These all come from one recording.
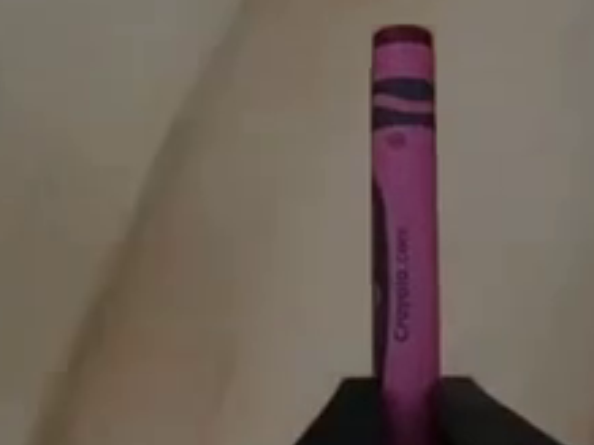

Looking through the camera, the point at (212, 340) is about 189 mm away.
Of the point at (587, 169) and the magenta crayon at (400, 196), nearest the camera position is the magenta crayon at (400, 196).
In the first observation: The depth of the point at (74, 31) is 178 mm.
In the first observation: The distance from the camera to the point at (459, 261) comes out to 207 mm.
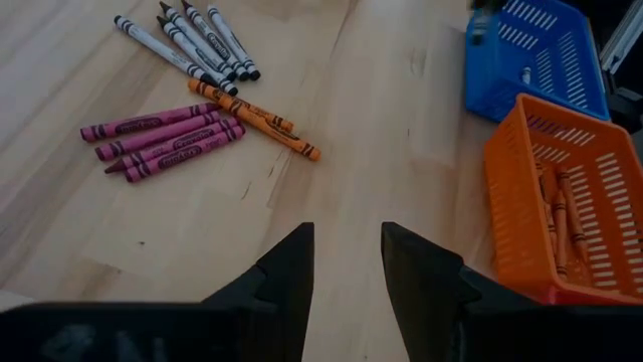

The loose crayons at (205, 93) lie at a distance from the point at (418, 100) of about 189 mm.
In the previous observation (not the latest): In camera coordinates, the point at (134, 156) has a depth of 183 mm.
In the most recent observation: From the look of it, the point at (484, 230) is 263 mm from the camera.
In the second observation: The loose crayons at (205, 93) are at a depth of 240 mm.
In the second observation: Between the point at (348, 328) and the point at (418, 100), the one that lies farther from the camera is the point at (418, 100).
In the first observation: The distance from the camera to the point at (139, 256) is 184 mm.
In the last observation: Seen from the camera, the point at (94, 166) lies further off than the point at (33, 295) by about 35 mm.
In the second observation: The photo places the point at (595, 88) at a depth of 296 mm.
